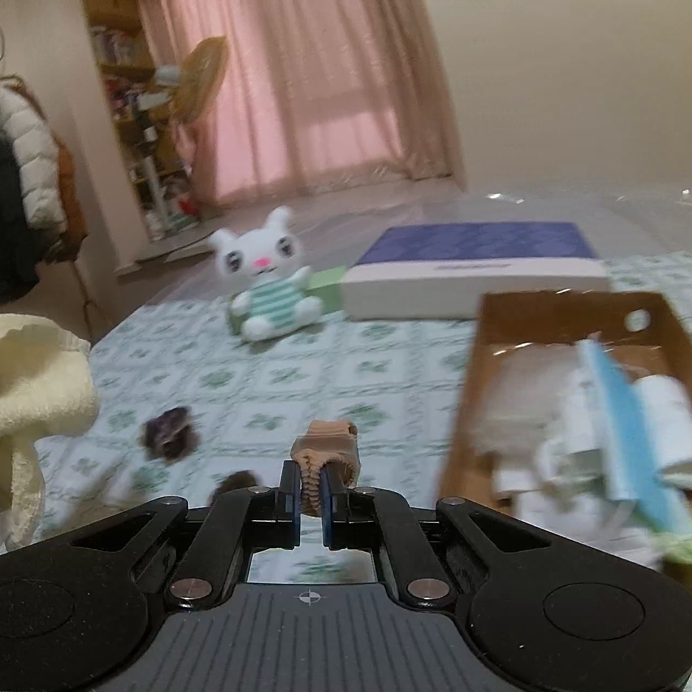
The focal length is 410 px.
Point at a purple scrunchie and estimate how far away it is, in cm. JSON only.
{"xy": [169, 431], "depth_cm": 37.1}
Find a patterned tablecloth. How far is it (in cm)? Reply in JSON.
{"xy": [256, 380], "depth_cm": 48.1}
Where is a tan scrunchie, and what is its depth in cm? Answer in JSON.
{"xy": [327, 442], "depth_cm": 15.7}
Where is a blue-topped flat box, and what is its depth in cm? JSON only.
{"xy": [473, 266], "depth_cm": 47.1}
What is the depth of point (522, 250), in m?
0.48
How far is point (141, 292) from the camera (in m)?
1.67
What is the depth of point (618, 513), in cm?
17.4
